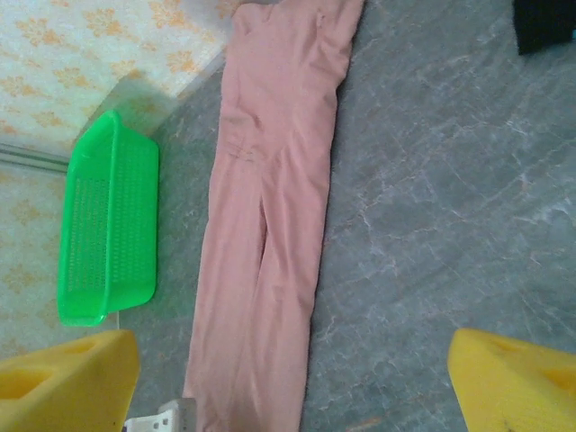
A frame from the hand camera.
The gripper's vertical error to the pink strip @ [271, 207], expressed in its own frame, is 4.2 inches down.
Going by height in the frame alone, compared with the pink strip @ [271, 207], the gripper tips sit lower.
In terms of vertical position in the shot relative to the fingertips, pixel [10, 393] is further down.
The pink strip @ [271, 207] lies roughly 13.0 inches from the fingertips.
